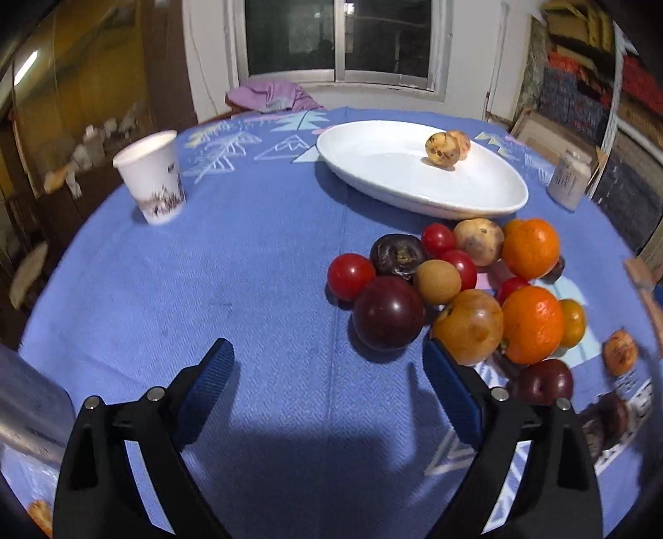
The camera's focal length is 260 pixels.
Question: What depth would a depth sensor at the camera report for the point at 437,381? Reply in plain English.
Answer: The camera is separated from the point at 437,381 by 94 millimetres.

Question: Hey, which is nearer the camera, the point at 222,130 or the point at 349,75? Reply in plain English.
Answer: Comparing the point at 222,130 and the point at 349,75, the smaller distance from the camera belongs to the point at 222,130.

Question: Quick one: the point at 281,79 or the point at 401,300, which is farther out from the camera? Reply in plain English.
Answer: Checking the point at 401,300 against the point at 281,79, the farther from the camera turns out to be the point at 281,79.

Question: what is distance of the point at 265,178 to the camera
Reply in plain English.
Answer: The distance from the camera to the point at 265,178 is 278 millimetres.

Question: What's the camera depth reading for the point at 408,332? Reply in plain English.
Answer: The range from the camera to the point at 408,332 is 117 millimetres.

